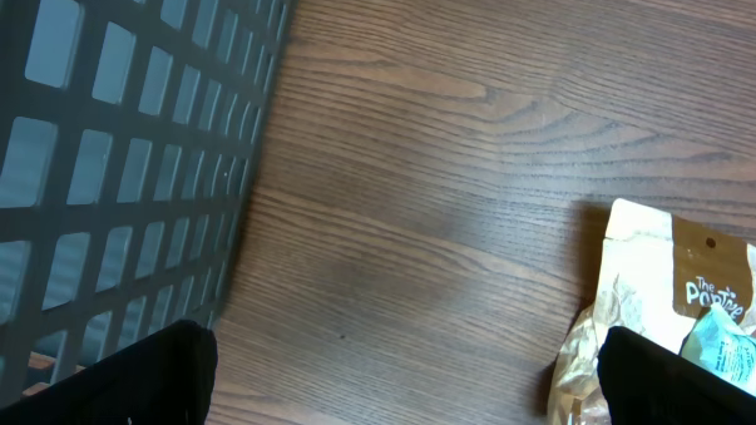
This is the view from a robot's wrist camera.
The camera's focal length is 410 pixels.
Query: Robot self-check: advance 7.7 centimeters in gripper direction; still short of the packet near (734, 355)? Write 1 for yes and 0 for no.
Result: 1
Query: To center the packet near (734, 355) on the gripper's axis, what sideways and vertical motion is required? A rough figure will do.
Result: 8 inches to the right, 4 inches down
